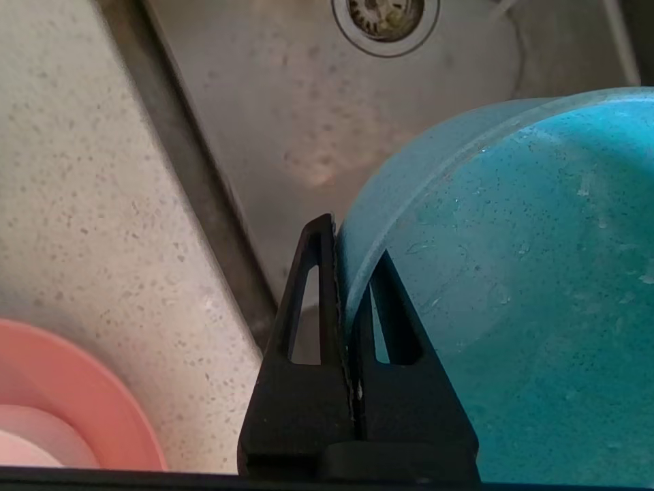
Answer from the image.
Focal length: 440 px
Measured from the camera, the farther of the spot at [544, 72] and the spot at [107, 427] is the spot at [544, 72].
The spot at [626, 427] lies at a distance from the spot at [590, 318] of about 0.039 meters.
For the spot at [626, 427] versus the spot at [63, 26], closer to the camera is the spot at [626, 427].
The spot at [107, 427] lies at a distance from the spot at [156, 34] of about 0.369 meters.
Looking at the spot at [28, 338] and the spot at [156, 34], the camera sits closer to the spot at [28, 338].
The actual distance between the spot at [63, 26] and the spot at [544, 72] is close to 0.505 meters.
